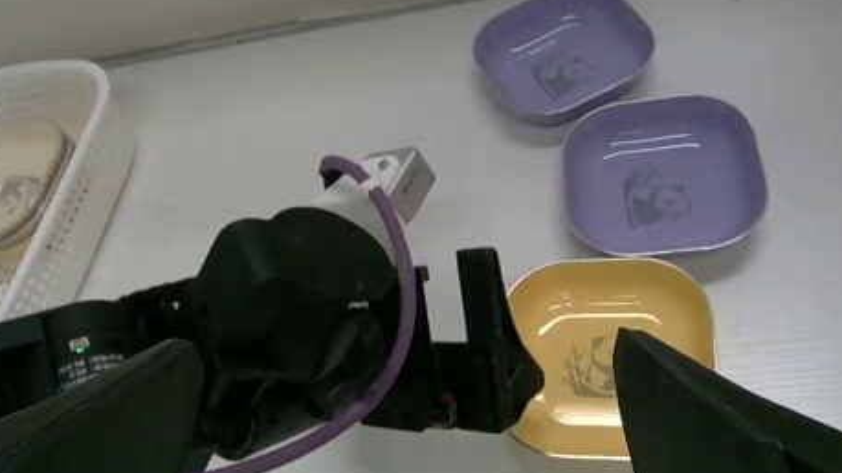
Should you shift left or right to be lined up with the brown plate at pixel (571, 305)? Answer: right
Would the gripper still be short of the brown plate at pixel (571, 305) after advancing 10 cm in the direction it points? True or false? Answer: true
